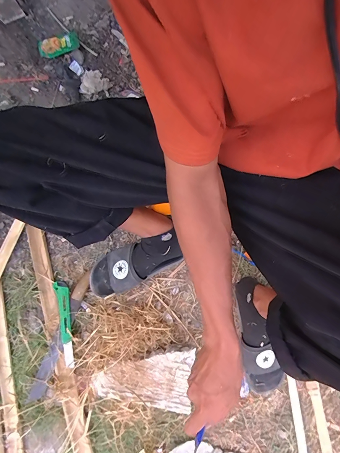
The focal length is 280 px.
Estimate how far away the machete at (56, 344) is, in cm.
64.8
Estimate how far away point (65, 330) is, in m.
0.634
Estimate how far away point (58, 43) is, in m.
0.808
